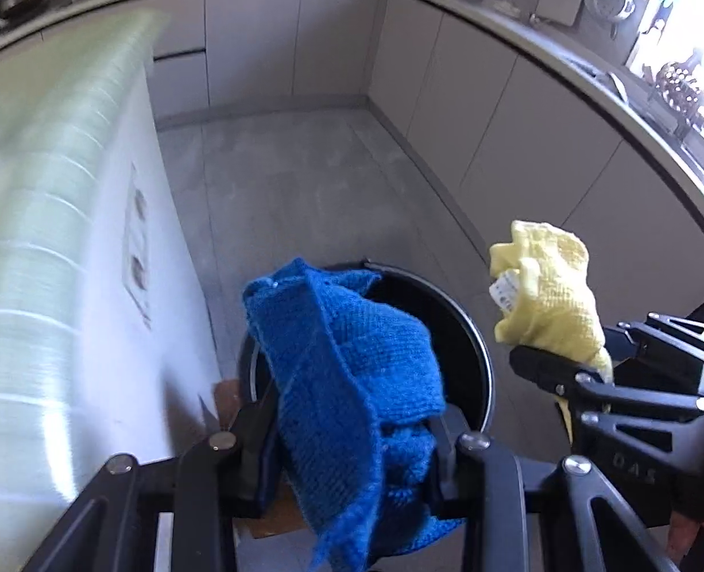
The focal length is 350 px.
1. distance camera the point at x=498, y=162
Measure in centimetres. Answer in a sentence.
Relative to the camera, the point at x=498, y=162 sits at a depth of 107.5 centimetres.
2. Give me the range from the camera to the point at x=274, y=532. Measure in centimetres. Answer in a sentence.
The point at x=274, y=532 lies at roughly 39.4 centimetres from the camera.
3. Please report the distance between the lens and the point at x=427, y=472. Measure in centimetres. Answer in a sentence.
In camera coordinates, the point at x=427, y=472 has a depth of 7.5 centimetres.
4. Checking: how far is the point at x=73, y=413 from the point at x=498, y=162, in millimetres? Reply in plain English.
Straight-line distance, the point at x=73, y=413 to the point at x=498, y=162: 1242 millimetres.
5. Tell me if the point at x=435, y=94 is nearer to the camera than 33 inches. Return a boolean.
False
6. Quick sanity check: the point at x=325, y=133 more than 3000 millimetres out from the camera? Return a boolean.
False
